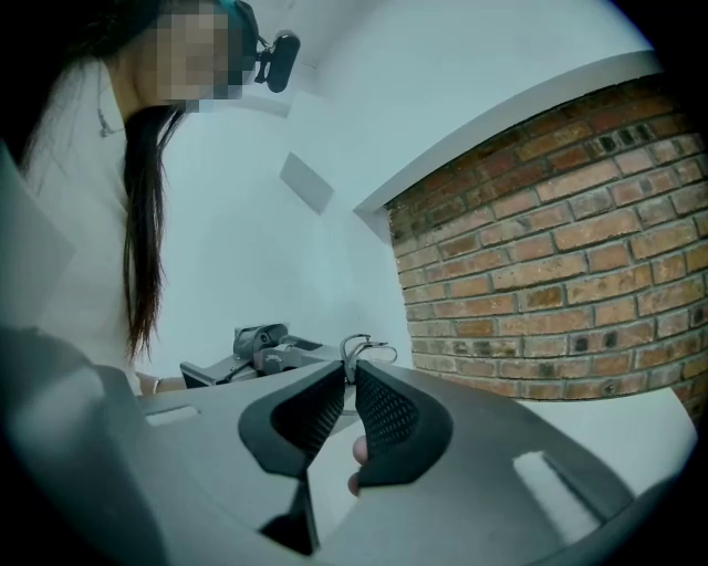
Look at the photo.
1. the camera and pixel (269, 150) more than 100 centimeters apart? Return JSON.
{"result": false}
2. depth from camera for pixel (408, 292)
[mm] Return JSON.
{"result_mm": 596}
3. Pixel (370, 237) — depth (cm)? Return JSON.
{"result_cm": 60.9}
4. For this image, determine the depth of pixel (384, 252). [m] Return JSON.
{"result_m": 0.628}
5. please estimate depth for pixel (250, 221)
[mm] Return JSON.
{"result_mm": 507}
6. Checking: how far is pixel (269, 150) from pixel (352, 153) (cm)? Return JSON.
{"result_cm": 39.2}
